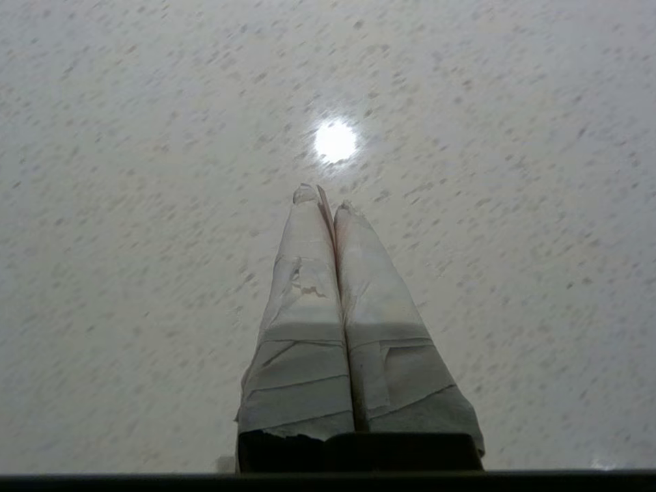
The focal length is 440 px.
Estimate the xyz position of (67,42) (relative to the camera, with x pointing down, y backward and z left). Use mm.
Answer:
(-111, -228, 141)

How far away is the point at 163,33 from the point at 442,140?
0.511ft

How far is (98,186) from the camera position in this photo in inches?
8.76

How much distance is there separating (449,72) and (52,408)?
26.4 cm

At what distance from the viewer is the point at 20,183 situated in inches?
8.78

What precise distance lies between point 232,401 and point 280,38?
0.186 metres

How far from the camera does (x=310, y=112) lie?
222 millimetres

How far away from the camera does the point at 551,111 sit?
8.65 inches

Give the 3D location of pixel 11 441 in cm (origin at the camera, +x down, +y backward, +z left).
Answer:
(10.2, -21.5, 16.5)

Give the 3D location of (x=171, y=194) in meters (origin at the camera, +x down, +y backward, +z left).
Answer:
(-0.027, -0.221, 0.081)

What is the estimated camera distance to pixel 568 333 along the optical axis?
0.213m

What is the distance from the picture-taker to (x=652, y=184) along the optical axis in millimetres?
216

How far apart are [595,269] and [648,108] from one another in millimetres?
81

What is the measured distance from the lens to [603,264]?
214mm

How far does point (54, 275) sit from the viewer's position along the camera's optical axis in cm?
22.0

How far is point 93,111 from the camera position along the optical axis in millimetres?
225

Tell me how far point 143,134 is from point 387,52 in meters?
0.132
